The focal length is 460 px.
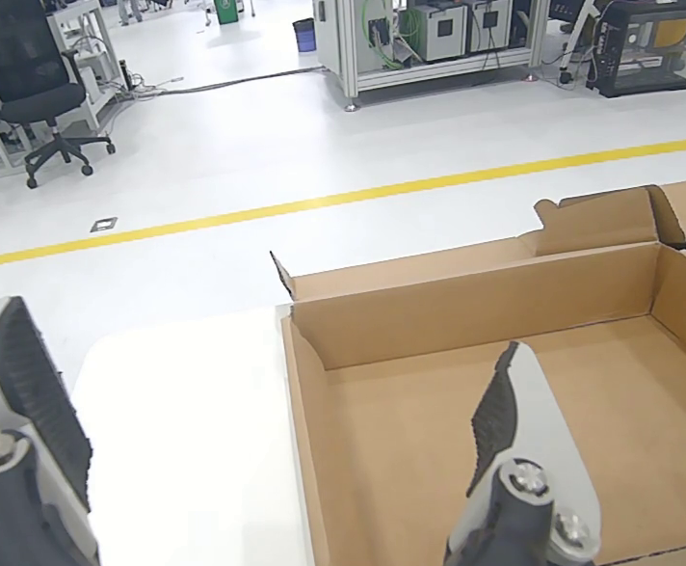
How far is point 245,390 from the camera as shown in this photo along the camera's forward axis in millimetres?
402

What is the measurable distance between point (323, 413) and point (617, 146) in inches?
98.05

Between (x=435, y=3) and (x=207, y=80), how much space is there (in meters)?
1.869

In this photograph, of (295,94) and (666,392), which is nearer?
(666,392)

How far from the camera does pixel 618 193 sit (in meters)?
0.472

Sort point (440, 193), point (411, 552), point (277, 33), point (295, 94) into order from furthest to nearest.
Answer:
1. point (277, 33)
2. point (295, 94)
3. point (440, 193)
4. point (411, 552)

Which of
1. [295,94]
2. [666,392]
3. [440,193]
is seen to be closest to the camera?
[666,392]

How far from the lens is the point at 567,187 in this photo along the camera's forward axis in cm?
208.4

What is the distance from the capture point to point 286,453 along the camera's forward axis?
351 millimetres

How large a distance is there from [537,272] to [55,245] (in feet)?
7.374

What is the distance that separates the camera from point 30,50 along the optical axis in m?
2.560

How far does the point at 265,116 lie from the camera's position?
310.6 cm

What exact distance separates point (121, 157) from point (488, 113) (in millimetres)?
2194

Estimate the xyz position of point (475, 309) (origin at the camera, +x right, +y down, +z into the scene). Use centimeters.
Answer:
(11.0, 2.3, 40.8)

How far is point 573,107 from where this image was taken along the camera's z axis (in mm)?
2723

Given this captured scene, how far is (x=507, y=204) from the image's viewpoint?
2.008 meters

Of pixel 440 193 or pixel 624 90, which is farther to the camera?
pixel 624 90

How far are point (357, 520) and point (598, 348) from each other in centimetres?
25.3

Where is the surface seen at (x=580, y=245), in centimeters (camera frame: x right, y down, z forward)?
(24.3, -3.8, 51.9)

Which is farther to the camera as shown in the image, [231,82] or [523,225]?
[231,82]

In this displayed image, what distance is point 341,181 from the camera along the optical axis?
7.520 feet

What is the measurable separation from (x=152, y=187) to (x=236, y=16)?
391.9 centimetres

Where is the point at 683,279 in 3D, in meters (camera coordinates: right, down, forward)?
(0.267, -0.002, 0.398)
